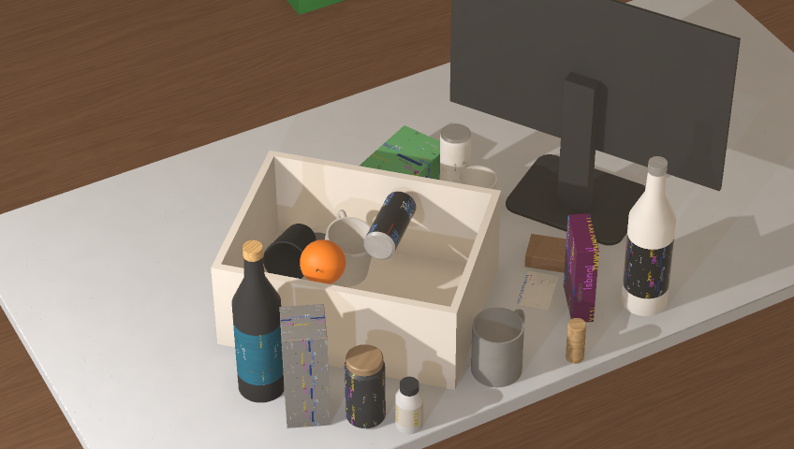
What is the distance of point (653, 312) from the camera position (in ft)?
11.537

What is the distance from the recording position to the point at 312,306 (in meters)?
3.263

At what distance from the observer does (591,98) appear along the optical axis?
139.14 inches

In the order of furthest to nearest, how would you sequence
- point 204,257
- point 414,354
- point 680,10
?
point 680,10
point 204,257
point 414,354

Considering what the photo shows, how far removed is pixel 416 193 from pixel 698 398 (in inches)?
49.87

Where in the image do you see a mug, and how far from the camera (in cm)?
[497, 346], 333.8 cm

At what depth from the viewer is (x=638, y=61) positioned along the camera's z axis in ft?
11.388

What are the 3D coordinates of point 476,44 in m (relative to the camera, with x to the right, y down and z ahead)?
(0.135, -0.307, 3.625)

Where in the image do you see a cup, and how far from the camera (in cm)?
(288, 251), 353.8 cm

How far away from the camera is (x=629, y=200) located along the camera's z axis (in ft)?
12.206

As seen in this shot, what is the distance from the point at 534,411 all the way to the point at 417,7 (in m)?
1.478

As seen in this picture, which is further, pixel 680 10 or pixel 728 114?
pixel 680 10

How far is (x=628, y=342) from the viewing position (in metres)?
3.473

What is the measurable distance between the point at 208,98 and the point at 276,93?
0.172 m

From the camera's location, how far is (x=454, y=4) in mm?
3594

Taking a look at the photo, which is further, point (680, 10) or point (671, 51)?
point (680, 10)

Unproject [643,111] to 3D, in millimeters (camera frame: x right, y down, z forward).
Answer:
(409, -187, 3531)

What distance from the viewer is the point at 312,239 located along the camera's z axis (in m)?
3.507

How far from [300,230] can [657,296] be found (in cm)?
59.7
